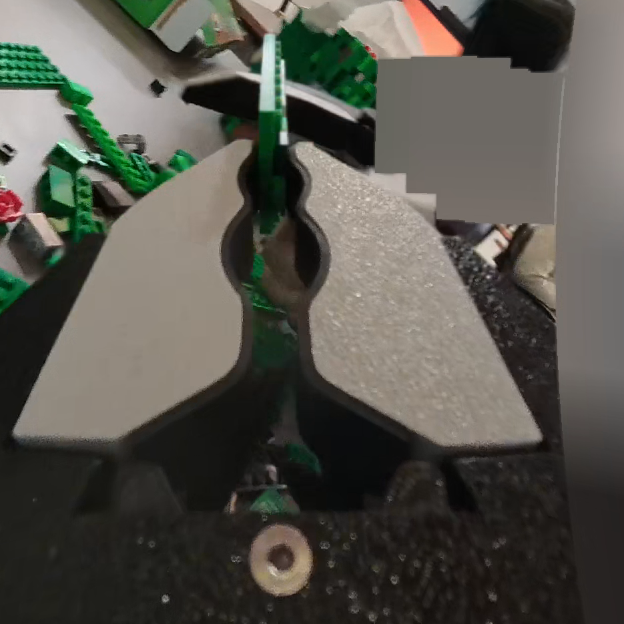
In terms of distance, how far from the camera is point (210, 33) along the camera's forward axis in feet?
1.721

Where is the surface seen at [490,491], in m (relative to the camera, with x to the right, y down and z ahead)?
(0.019, 0.018, 0.067)

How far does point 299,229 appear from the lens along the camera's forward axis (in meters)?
0.101

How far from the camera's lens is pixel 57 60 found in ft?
0.995

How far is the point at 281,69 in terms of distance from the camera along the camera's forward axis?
5.02 inches

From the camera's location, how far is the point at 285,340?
0.949 feet

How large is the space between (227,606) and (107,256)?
0.056 metres

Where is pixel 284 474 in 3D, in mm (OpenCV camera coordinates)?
(-13, 59, 229)

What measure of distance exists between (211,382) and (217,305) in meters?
0.013

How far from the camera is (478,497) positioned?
66mm

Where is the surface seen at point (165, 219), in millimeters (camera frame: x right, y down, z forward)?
(-27, -17, 96)

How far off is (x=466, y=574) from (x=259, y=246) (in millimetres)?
219

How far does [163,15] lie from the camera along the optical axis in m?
0.482

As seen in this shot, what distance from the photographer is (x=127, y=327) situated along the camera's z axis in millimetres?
78

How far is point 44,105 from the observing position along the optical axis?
0.854 feet
